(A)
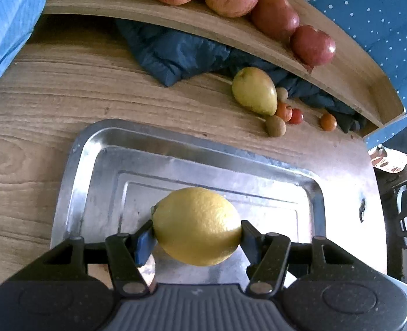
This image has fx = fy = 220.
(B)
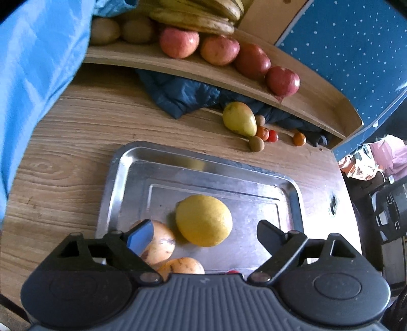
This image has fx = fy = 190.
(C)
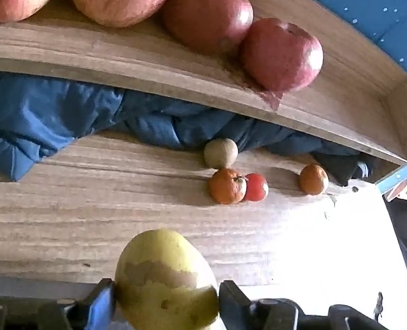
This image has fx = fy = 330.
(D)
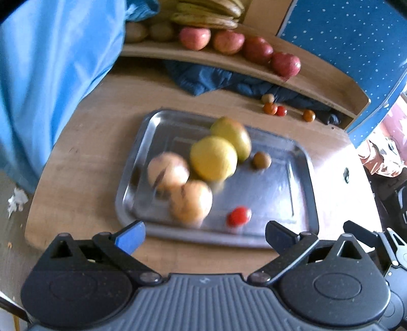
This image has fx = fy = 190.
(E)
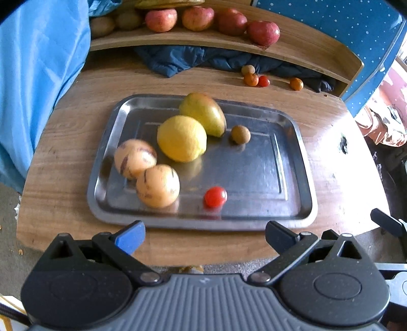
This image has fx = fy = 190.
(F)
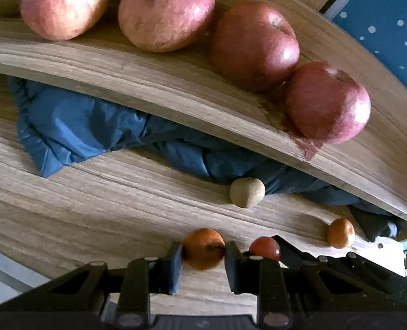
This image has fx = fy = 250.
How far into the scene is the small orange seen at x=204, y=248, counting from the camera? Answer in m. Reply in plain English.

0.15 m from the camera.

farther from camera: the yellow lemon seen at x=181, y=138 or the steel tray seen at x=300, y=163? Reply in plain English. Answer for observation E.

The steel tray is more distant.

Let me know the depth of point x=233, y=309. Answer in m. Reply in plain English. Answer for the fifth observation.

Approximately 0.04 m.

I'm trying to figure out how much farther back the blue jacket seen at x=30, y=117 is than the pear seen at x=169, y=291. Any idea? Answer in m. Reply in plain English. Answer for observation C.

0.06 m more distance.

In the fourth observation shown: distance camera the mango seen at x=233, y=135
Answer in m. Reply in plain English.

It's roughly 0.26 m from the lens.

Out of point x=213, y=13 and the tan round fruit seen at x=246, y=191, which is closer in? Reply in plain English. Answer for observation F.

point x=213, y=13

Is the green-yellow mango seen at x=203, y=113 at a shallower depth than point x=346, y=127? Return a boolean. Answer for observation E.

True

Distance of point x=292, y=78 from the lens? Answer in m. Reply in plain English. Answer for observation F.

Depth: 0.17 m.

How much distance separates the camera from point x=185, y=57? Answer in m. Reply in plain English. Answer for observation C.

Close to 0.24 m.

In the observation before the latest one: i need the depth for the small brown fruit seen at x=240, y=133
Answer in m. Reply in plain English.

Around 0.26 m.

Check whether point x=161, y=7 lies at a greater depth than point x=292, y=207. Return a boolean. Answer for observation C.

False

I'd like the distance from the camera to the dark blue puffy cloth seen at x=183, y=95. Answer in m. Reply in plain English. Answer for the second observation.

Maybe 0.29 m.

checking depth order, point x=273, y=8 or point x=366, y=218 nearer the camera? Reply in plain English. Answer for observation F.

Point x=273, y=8 is the nearer one.

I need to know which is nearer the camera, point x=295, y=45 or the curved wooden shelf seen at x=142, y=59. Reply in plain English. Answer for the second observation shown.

The curved wooden shelf seen at x=142, y=59 is closer.

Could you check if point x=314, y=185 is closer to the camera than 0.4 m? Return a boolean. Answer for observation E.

True

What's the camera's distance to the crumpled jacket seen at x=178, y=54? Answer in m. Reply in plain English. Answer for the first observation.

Estimated at 0.23 m.

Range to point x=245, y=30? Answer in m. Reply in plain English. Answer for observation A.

I'd say 0.24 m.

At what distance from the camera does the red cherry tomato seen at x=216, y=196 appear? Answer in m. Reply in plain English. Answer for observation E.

Somewhere near 0.22 m.

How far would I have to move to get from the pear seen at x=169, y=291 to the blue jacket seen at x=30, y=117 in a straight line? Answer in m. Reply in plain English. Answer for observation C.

About 0.14 m apart.

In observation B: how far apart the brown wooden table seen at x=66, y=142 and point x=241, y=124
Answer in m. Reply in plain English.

Approximately 0.27 m.

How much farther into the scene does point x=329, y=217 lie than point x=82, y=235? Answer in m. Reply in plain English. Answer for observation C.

Point x=329, y=217 is 0.15 m farther back.

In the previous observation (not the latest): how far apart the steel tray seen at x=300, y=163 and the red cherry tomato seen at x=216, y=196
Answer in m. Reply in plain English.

Straight line: 0.15 m.

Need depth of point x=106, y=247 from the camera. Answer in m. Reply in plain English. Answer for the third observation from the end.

It's about 0.08 m away.

